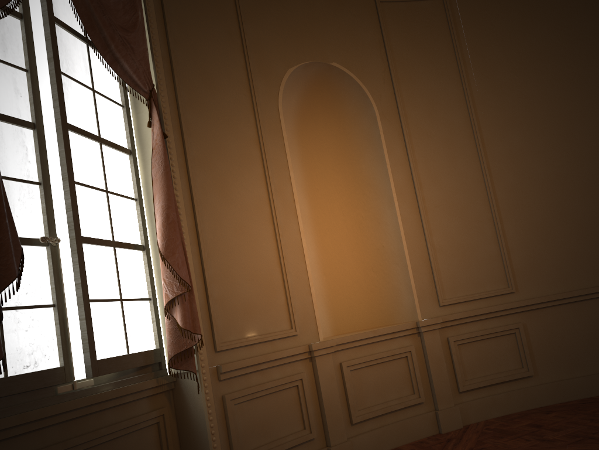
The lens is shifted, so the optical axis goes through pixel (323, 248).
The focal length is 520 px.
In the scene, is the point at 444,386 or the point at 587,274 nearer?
the point at 444,386

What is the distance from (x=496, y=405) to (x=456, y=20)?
3.44 m

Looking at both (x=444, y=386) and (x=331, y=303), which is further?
(x=331, y=303)

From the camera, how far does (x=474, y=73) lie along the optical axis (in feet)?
15.6

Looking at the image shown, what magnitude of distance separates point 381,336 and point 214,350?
1429mm

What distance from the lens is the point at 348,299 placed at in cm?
452

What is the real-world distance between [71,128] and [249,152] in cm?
127

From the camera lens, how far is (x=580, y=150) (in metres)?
4.60

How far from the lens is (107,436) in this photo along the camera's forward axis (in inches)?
105

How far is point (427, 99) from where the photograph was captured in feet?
15.2

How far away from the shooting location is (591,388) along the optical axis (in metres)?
4.34

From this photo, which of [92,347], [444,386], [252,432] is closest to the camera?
[92,347]

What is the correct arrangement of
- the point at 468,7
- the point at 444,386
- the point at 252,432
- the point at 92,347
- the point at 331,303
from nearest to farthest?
the point at 92,347, the point at 252,432, the point at 444,386, the point at 331,303, the point at 468,7

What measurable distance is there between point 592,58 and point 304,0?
2.61 meters

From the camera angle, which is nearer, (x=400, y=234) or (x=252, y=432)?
(x=252, y=432)

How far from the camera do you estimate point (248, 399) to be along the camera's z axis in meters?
3.29

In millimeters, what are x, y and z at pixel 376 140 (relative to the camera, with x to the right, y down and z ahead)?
(460, -942, 4505)

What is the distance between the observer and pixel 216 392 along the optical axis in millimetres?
3117

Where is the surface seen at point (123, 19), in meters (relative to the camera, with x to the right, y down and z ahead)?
(-1.23, -1.41, 3.19)

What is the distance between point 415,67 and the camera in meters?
4.67

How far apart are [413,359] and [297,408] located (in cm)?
109

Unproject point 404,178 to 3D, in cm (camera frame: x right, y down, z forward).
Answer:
(69, -60, 445)

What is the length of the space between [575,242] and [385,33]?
2488 millimetres
